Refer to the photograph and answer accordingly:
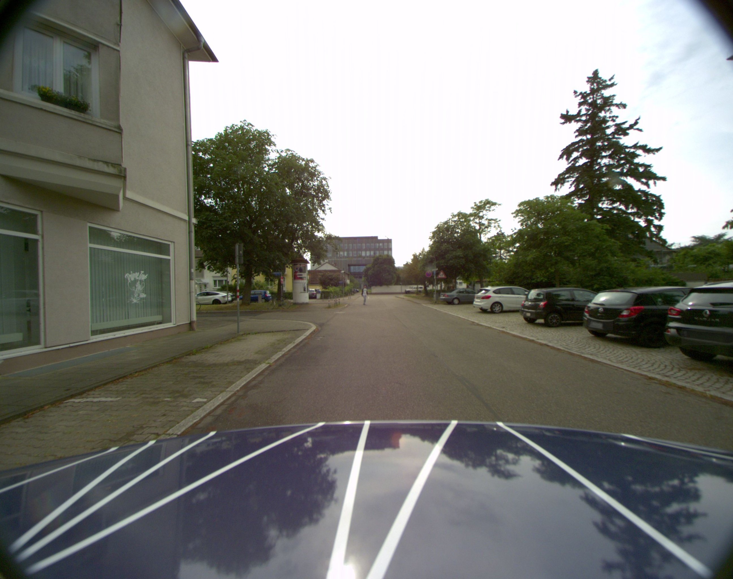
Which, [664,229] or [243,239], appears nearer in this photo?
[243,239]

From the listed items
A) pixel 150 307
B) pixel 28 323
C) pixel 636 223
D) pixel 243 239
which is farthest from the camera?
pixel 636 223

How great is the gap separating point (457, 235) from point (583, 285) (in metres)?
11.6

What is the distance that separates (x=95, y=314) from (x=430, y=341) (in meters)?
8.68

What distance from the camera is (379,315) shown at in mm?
14847

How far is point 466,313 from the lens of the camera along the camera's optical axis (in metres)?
16.3

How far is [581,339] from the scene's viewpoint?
791cm

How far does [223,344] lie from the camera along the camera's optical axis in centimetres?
760

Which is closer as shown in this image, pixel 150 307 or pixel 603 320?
pixel 603 320

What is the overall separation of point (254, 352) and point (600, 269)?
26.9 metres

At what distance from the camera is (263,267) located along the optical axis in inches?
765

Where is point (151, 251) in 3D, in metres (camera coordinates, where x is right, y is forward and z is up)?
(-6.65, 7.90, 1.26)

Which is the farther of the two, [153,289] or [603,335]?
[153,289]

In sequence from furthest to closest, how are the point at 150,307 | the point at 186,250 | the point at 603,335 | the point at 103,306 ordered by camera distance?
the point at 186,250
the point at 150,307
the point at 603,335
the point at 103,306

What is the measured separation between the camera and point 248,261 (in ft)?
68.9

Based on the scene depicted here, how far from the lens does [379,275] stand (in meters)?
66.9

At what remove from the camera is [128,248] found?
23.4 ft

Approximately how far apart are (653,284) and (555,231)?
1138cm

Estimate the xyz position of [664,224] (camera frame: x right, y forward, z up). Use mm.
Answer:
(34936, 30352, 7980)

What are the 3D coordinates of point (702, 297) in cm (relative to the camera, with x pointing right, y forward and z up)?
(632, 486, -10)

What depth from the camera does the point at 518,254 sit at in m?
19.0

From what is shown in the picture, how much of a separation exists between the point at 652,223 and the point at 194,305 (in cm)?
4681

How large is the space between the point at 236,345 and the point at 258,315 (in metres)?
9.19
